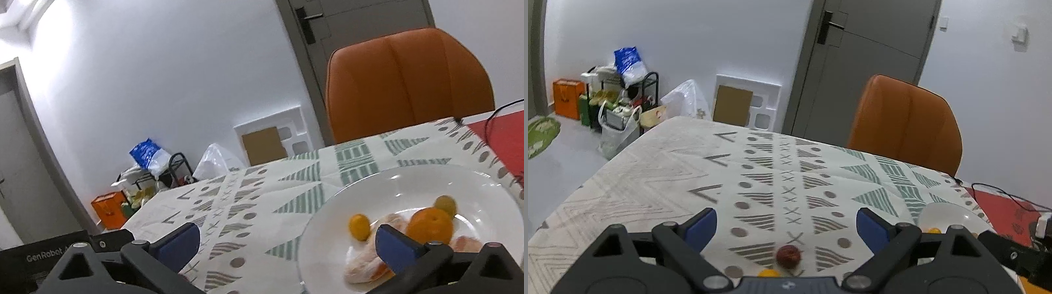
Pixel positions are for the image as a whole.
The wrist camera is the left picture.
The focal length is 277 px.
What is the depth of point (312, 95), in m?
1.657
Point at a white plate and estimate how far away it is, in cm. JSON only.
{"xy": [352, 200], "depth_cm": 29.3}
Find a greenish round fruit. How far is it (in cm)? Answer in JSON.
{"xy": [446, 206], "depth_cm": 23.2}
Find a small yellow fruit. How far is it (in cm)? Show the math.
Location: (359, 227)
Endpoints: (348, 229), (371, 226)
Span in the image = √((371 − 348)² + (229 − 226)²) = 23 px
Actual span ≈ 2.3 cm
Distance = focal length × actual span ÷ span in the image = 277 × 2.3 ÷ 23 = 27.7 cm
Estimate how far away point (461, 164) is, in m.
0.309
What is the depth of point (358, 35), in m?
1.466
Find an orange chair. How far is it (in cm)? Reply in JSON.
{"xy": [407, 81], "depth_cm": 68.4}
